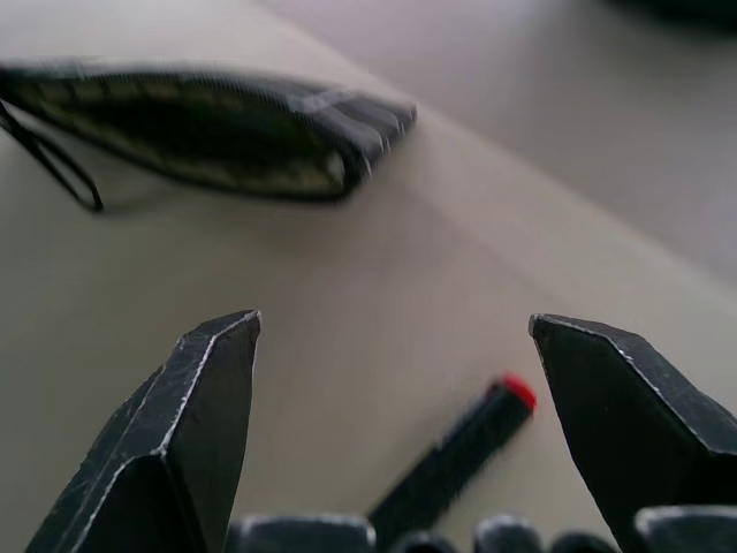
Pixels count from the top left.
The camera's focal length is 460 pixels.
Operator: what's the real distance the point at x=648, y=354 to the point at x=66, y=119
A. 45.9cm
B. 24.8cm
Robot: B
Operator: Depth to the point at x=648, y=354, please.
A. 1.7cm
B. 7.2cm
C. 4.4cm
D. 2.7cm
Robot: B
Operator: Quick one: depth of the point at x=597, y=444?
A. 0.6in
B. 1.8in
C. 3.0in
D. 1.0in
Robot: C
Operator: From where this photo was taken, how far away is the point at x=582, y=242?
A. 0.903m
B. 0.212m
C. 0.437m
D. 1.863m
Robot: B
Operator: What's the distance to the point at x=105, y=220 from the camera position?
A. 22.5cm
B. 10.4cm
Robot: A
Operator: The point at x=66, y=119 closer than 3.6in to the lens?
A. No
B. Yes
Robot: A
